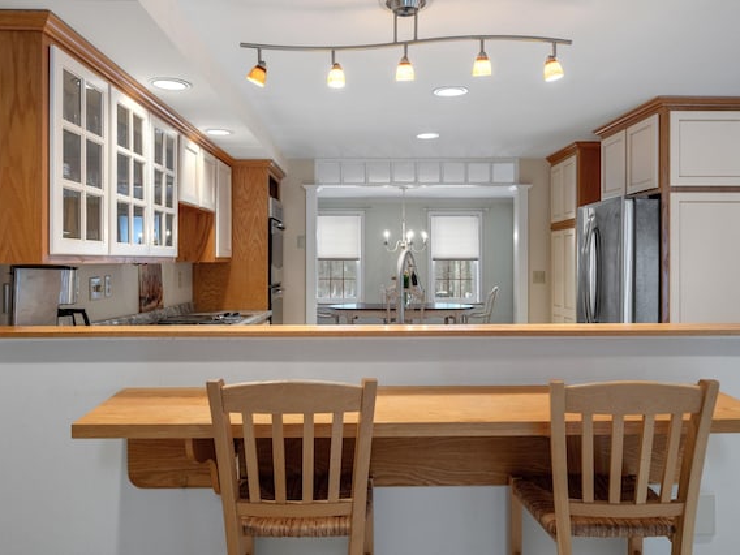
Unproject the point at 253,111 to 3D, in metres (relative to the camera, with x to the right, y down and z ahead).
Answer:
(-0.77, -1.09, 4.06)

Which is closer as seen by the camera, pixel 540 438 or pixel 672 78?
pixel 540 438

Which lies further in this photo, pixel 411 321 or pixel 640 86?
pixel 411 321

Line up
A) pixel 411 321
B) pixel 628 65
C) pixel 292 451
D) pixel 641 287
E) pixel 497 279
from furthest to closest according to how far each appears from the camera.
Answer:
pixel 497 279 → pixel 411 321 → pixel 641 287 → pixel 628 65 → pixel 292 451

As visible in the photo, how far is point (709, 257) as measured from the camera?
3.80 m

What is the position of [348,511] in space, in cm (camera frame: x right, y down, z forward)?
(-6, 61, 163)

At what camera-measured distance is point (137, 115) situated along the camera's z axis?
9.71ft

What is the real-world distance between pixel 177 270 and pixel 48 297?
232cm

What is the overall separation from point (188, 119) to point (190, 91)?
61 cm

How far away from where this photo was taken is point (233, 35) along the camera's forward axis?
108 inches

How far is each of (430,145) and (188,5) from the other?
310 cm

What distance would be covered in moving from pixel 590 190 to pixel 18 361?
14.4 ft

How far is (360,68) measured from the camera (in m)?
3.18

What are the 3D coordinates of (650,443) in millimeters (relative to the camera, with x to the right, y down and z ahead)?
(721, 427, 1596)

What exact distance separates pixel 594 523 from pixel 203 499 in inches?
49.9

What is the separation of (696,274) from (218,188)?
3364 millimetres

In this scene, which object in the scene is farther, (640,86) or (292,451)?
(640,86)

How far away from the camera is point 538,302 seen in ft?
19.5

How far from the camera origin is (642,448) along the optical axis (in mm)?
1591

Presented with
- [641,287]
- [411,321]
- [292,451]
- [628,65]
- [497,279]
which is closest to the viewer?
[292,451]

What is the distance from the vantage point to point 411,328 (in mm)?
2218

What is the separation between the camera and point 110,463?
2.16m

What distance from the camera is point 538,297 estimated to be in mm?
5948
